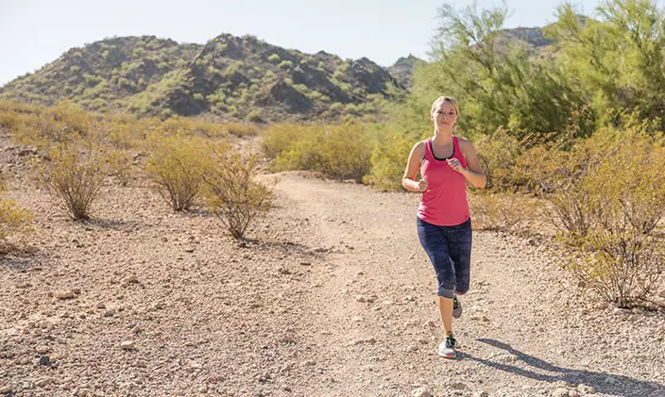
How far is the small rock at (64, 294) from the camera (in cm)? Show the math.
Edge pixels: (54, 296), (76, 293)
Real size ≈ 20.0 cm
Size in the image = √((76 − 54)² + (296 − 293)²) = 22 px
Focal length ≈ 570 px
Depth = focal length × real size ÷ size in the image = 570 × 20.0 ÷ 22 = 518.2 cm
